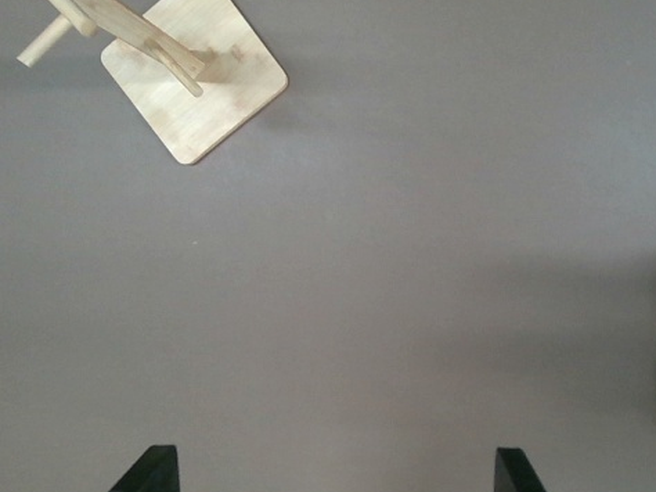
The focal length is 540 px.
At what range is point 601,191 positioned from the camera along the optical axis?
0.592 m

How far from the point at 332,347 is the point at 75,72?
1.455 feet

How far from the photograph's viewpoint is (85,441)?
0.699 m

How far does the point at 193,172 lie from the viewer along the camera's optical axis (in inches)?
25.70

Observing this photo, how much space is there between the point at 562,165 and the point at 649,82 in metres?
0.129

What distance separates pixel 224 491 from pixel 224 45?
54.2 cm

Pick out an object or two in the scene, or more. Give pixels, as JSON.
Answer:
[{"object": "rack", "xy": [193, 68]}]

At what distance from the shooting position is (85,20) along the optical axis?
31.0 cm

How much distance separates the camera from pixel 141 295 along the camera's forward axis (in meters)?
0.673

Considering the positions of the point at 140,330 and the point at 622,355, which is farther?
the point at 140,330

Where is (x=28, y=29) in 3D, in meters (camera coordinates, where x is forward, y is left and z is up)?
(0.666, 0.348, 0.251)

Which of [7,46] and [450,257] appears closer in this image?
[450,257]

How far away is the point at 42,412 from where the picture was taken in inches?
27.68

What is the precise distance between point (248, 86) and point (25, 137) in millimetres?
281

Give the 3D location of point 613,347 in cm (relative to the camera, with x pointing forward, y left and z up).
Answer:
(60.2, -33.8, -11.9)

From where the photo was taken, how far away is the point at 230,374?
66.6cm

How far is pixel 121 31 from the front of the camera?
0.463 metres
